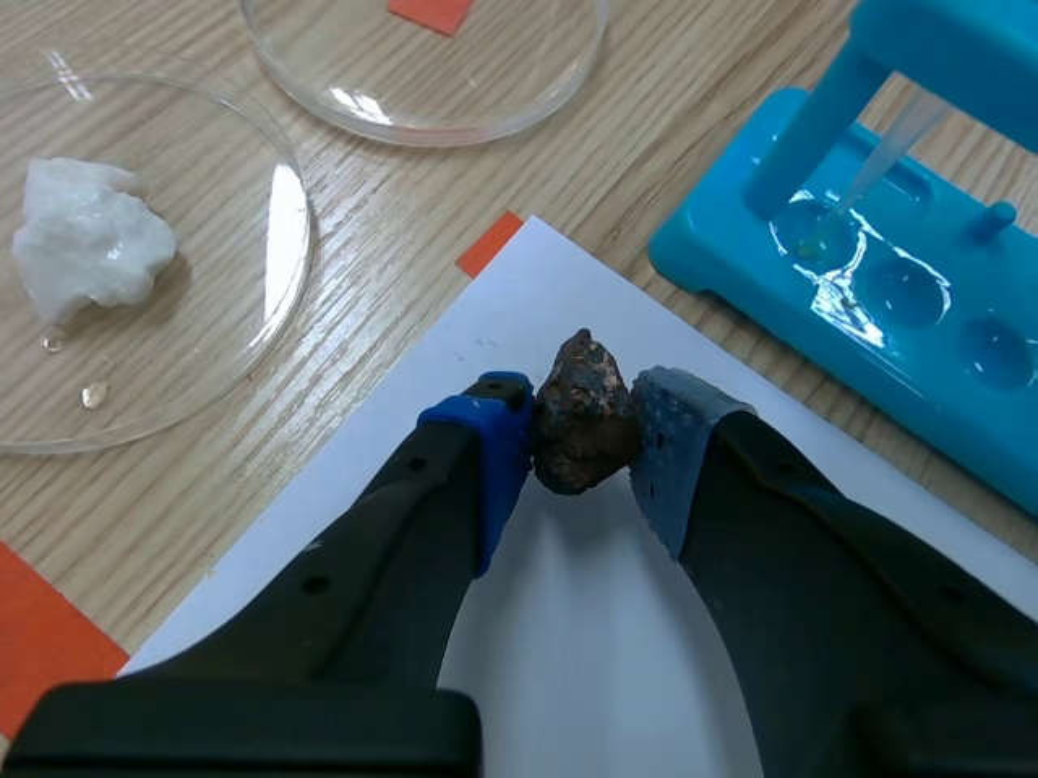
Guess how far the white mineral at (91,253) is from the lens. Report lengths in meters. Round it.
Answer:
Close to 0.12 meters.
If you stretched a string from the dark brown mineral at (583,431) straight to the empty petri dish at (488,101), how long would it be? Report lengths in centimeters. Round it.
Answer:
It's about 9 centimeters.
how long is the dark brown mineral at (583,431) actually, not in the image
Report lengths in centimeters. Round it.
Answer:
That's around 3 centimeters.
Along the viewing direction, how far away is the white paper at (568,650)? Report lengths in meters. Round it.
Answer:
The depth is 0.12 meters.
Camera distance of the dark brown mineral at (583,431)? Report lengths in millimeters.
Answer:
115 millimeters.
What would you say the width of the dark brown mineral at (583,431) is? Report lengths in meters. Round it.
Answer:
Close to 0.02 meters.
